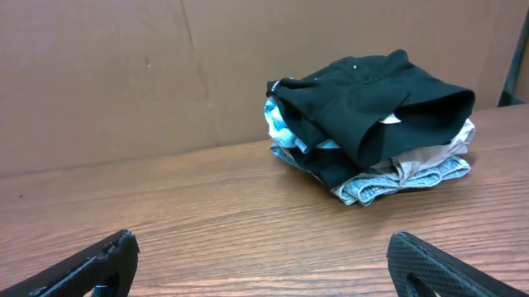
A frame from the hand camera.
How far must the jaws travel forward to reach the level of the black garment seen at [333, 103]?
The remaining forward travel before the fingers are even with the black garment seen at [333, 103] is 250mm.
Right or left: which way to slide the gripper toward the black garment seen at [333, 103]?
From the hand's current position, the black garment seen at [333, 103] is to the right.
